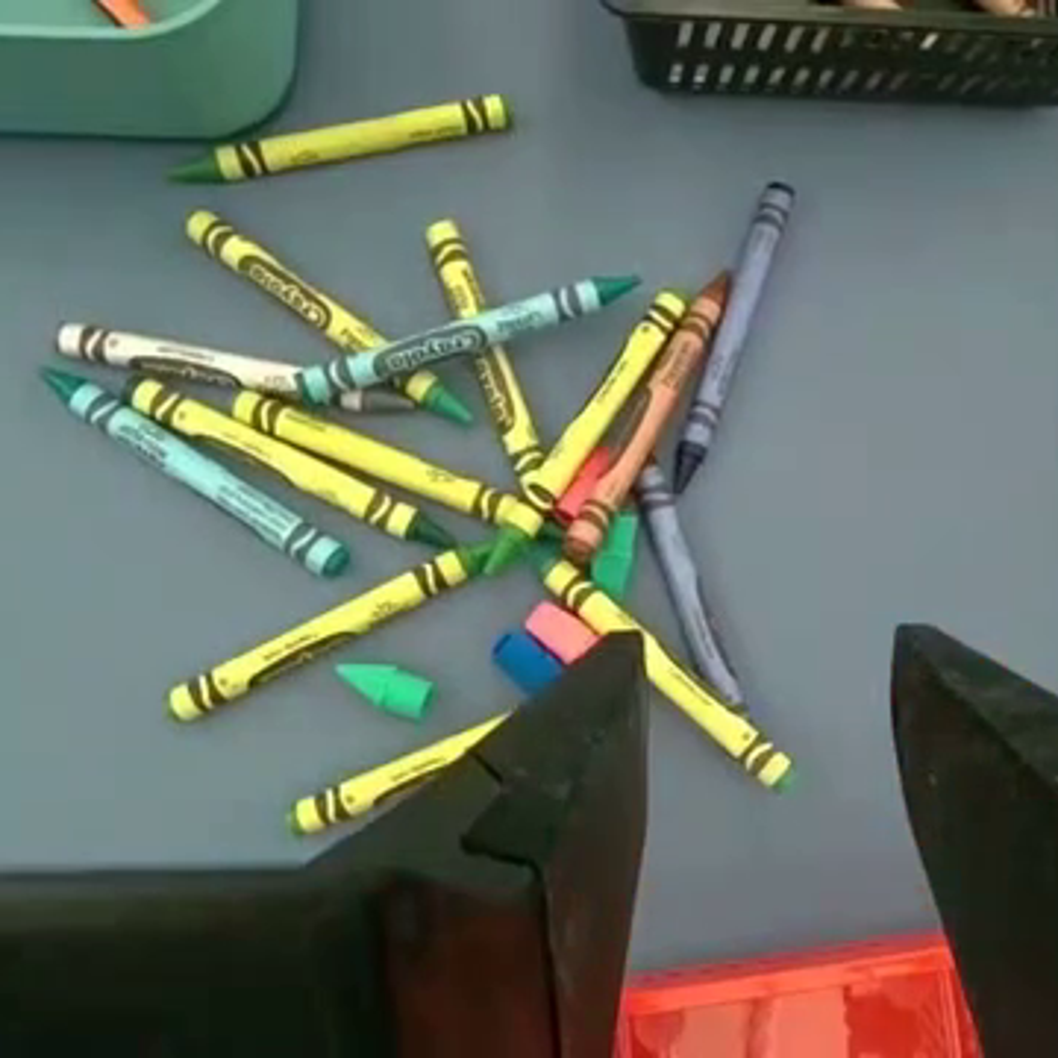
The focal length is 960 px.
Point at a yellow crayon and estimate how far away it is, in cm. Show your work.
Position in the image: (733, 733)
Endpoints: (548, 565), (785, 780)
Size in pixels = sqrt((785 - 548)**2 + (780 - 565)**2) = 320 px
Actual size ~ 8.0 cm
Depth = focal length * actual size / size in pixels = 960 * 8.0 / 320 = 24.0 cm
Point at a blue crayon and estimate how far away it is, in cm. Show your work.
Position in the image: (86, 398)
Endpoints: (41, 370), (346, 570)
Size in pixels = sqrt((346 - 41)**2 + (570 - 370)**2) = 365 px
Actual size ~ 9.2 cm
Depth = focal length * actual size / size in pixels = 960 * 9.2 / 365 = 24.2 cm
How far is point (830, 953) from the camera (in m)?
0.242
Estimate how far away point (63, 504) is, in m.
0.241
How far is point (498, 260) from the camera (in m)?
0.262
